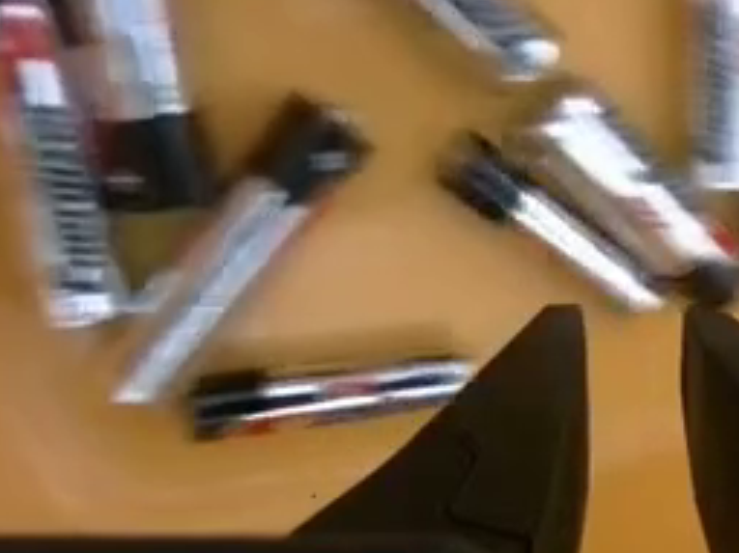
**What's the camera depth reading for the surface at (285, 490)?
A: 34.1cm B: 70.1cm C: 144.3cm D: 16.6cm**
D

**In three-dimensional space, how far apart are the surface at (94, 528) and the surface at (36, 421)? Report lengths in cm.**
2.1cm

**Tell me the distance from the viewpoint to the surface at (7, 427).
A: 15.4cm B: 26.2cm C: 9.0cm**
A

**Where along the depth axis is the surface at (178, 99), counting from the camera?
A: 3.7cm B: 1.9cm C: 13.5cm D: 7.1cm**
C

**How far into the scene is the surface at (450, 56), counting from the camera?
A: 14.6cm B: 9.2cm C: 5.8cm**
A

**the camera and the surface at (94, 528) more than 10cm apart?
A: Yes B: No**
A

